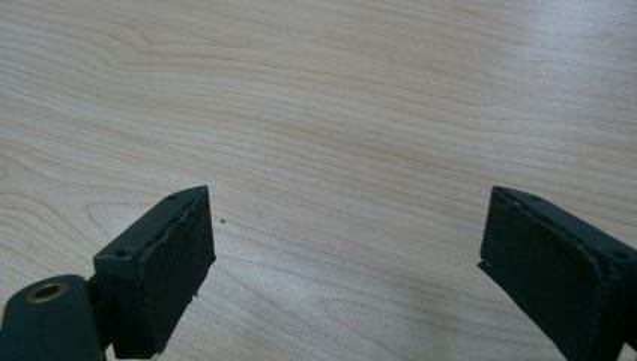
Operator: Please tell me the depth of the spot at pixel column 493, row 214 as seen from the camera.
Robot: 90 millimeters
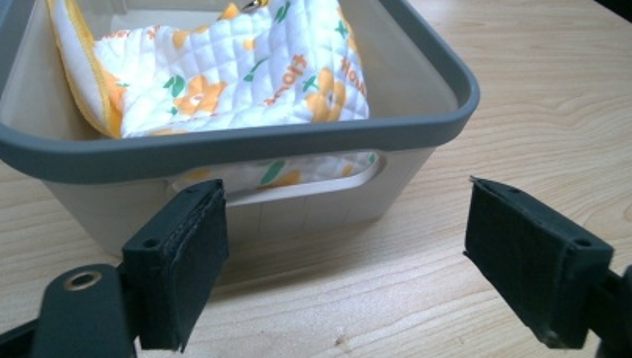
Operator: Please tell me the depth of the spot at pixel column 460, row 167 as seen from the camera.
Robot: 255 millimeters
